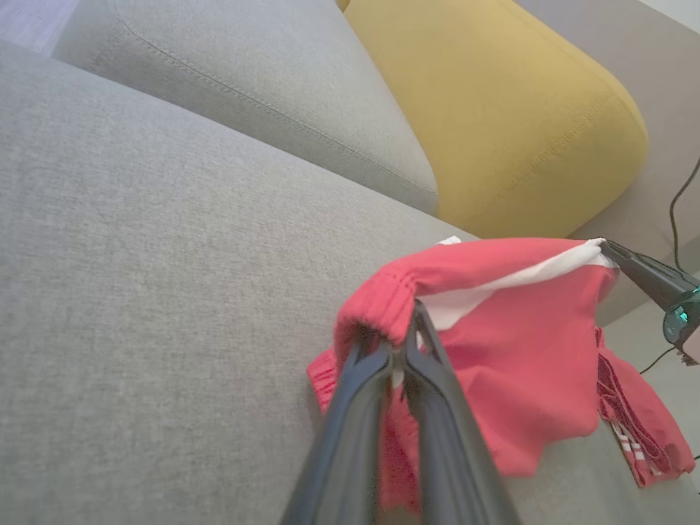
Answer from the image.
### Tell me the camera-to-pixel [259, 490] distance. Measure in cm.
13.3 cm

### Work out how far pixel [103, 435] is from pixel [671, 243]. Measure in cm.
89.3 cm

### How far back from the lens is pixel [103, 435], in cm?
12.0 cm

